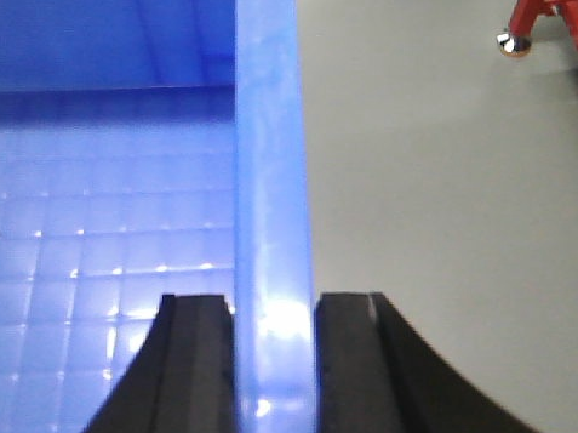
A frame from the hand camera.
Depth to the surface at (x=253, y=244), please. Answer: 0.126m
distance from the surface at (x=398, y=362) to the surface at (x=531, y=291)? Answer: 1.272m
At what distance from the camera does the surface at (x=384, y=114) appear? Answer: 1.433m
Say which is nearer to the lens: the surface at (x=398, y=362) or the surface at (x=98, y=169). Answer: the surface at (x=398, y=362)
Compare the surface at (x=531, y=291) with the surface at (x=179, y=227): which one is closer to the camera? Answer: the surface at (x=179, y=227)
How far is the surface at (x=468, y=233) from where the picture was taken? Answer: 1.333m
For the log: distance between the surface at (x=384, y=114) and the surface at (x=253, y=244)? Answer: 1.352m
